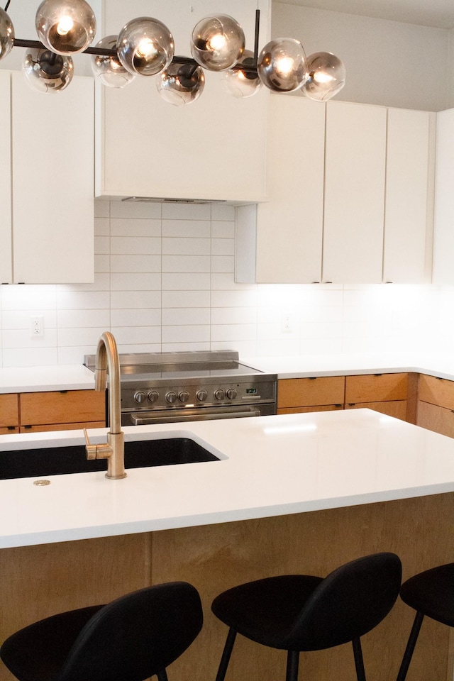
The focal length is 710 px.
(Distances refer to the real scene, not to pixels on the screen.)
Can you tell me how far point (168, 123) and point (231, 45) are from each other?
206 cm

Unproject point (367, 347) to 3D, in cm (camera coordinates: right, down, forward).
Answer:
(99, 5, 502)

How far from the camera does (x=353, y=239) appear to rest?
4480 mm

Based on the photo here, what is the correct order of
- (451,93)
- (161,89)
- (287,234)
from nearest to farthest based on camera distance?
(161,89)
(287,234)
(451,93)

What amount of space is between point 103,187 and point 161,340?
1.10 metres

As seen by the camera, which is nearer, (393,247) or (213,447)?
(213,447)

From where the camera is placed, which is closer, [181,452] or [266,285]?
[181,452]

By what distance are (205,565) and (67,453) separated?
641mm

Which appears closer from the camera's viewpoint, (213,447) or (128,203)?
(213,447)

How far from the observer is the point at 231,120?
13.2ft

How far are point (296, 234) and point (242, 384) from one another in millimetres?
1002

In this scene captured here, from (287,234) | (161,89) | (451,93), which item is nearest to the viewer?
(161,89)

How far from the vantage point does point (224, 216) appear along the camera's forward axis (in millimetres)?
4570

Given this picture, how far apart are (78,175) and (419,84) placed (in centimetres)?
259

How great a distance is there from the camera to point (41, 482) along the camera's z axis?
200 cm

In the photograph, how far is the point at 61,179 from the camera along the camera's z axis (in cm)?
384

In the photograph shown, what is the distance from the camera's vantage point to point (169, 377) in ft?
12.9

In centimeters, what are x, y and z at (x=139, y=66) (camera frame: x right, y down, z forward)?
(-23, -71, 185)

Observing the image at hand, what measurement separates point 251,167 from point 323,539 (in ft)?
8.02

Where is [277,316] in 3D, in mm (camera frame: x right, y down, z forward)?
(332, -158, 4734)

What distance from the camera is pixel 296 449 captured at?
7.89ft

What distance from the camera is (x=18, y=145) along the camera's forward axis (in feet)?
12.3

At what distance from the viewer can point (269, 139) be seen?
4.21m
